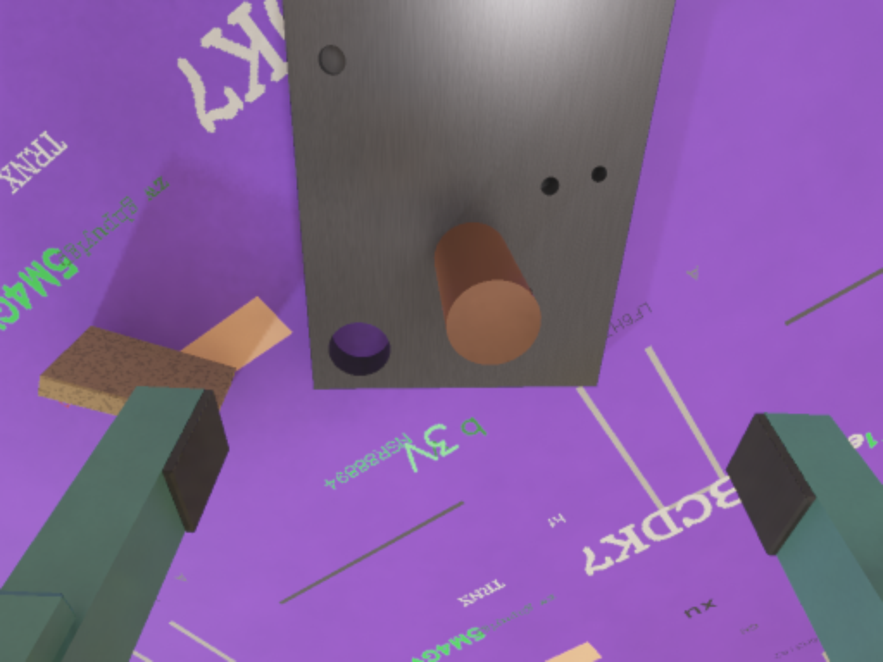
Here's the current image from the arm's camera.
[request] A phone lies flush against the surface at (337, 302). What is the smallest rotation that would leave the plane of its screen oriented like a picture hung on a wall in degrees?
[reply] 90
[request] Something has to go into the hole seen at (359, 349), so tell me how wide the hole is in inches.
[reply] 1
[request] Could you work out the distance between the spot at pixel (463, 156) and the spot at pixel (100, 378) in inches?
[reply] 7
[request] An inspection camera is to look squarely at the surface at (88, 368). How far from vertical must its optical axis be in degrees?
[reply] 90
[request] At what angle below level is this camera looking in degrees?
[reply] 61
